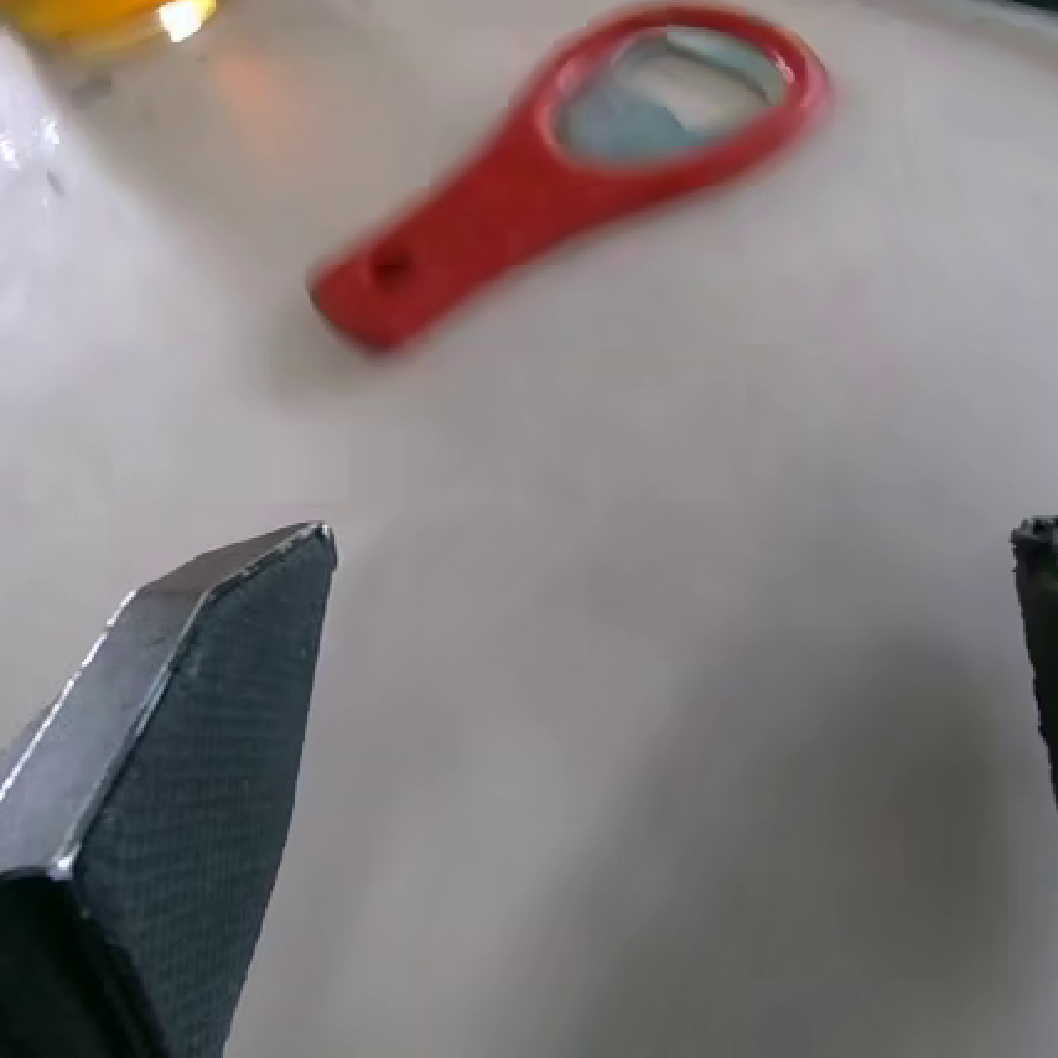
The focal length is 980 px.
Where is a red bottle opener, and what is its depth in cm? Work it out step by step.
Location: (583, 152)
Edge pixels: (312, 277), (793, 37)
Size in the image = √((793 - 312)² + (277 - 37)²) = 538 px
Physical size ≈ 8.8 cm
Depth = focal length × physical size / size in the image = 980 × 8.8 / 538 = 16.0 cm
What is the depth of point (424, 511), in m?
0.12
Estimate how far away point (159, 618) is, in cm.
7.3
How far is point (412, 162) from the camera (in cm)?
16.6
